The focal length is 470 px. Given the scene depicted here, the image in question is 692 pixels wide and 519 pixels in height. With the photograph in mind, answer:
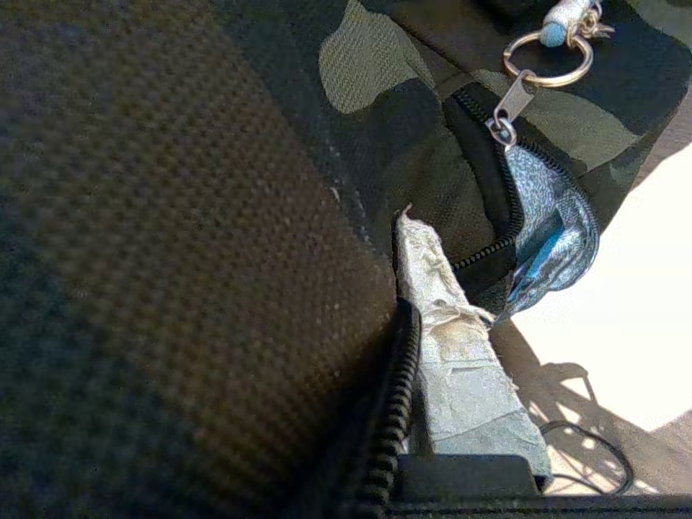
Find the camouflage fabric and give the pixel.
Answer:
[380,65]

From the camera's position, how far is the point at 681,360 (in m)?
0.455

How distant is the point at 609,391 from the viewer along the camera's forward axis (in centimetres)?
54.6

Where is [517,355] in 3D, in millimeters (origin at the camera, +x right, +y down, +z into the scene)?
(227, 127, 610)

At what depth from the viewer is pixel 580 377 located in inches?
22.08

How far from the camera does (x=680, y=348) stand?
44.4 centimetres

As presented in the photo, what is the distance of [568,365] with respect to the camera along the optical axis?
0.560 metres

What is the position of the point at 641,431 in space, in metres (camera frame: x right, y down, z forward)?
(0.358, 0.208, 0.555)

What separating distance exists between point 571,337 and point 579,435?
19.4 centimetres

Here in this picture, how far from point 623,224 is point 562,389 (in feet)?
0.943

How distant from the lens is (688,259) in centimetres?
37.7

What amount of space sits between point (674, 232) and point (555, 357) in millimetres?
243

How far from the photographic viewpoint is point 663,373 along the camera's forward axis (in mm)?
478

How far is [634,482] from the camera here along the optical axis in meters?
0.623
